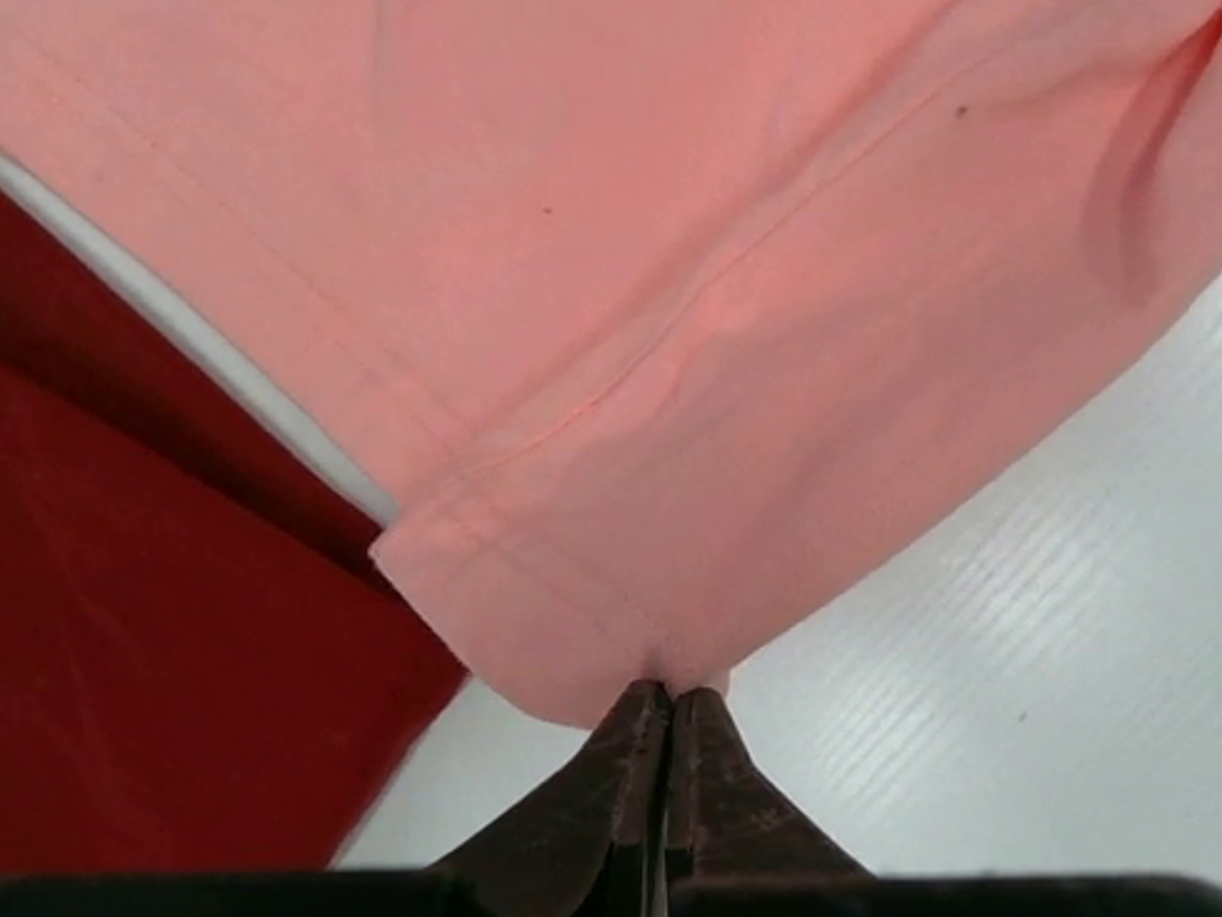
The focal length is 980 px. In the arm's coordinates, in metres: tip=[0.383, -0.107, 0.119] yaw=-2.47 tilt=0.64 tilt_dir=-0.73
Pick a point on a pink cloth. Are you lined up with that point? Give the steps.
Pink cloth: pixel (678, 283)
Where the gripper would land if lowered straight down: (737, 559)
Gap right in the picture ~ -0.015 m
Gap up in the picture ~ 0.063 m
Picture right, in the arm's axes = (cos(yaw), sin(yaw)) = (cos(-2.47), sin(-2.47)) = (-0.783, -0.622)
Picture up, in the arm's axes = (-sin(yaw), cos(yaw)) = (0.622, -0.783)
Move = gap right * picture right + gap up * picture up = -0.015 * (-0.783, -0.622) + 0.063 * (0.622, -0.783) = (0.051, -0.040) m
Goal = tip + move = (0.383, -0.107) + (0.051, -0.040) = (0.434, -0.147) m
Distance to move = sqrt(0.051**2 + (-0.040)**2) = 0.065 m
Lined up (within 0.02 m)? 0.065 >= 0.02, so no
